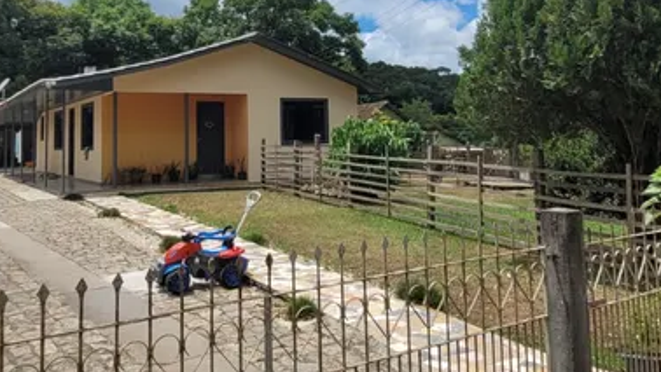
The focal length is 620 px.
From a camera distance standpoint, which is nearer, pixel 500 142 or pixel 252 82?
pixel 500 142

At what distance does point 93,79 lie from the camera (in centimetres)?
1440

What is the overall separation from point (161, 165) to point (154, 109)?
165cm

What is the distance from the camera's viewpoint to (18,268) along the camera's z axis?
7884mm

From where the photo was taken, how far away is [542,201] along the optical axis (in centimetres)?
839

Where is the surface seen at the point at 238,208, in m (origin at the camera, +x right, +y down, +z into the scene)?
(-1.87, 0.36, 12.87)

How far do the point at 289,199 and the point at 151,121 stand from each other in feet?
20.1

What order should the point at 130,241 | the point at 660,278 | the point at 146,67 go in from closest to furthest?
1. the point at 660,278
2. the point at 130,241
3. the point at 146,67

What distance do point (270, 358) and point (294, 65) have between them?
15.6 meters

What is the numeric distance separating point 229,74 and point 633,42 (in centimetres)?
1237

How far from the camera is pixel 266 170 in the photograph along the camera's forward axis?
16876 mm

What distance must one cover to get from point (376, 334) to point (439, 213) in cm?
524

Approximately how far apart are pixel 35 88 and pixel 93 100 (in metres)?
2.14

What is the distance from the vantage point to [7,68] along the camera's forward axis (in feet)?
102

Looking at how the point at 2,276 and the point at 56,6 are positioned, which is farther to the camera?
the point at 56,6

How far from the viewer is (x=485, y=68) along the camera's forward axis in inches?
290

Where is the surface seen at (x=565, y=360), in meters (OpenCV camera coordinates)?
(1.30, 0.93, 3.63)

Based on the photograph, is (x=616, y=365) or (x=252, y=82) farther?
(x=252, y=82)

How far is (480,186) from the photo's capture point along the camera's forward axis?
9175 millimetres

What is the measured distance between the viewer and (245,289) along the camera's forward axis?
7.06m

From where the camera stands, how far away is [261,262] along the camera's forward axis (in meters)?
8.03

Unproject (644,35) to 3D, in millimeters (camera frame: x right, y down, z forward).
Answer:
(3218, -1568, 6191)

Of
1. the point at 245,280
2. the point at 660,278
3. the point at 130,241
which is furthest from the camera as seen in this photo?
the point at 130,241
